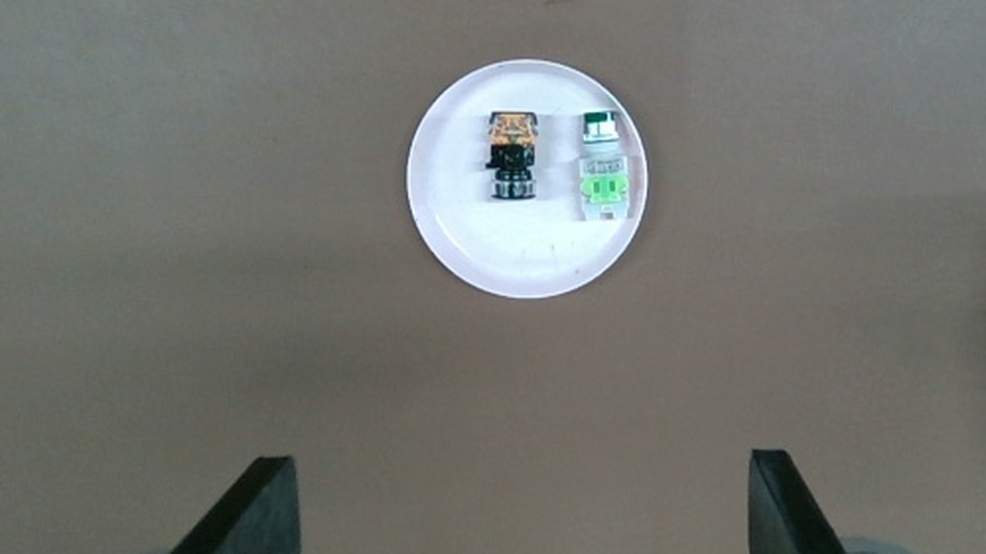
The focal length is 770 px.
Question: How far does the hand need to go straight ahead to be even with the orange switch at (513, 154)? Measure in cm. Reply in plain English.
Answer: The axial distance from the jaws to the orange switch at (513, 154) is 42.0 centimeters.

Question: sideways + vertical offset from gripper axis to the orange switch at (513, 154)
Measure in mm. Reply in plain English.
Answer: The sideways and vertical offset from the gripper's axis to the orange switch at (513, 154) is 38 millimeters left and 46 millimeters up.

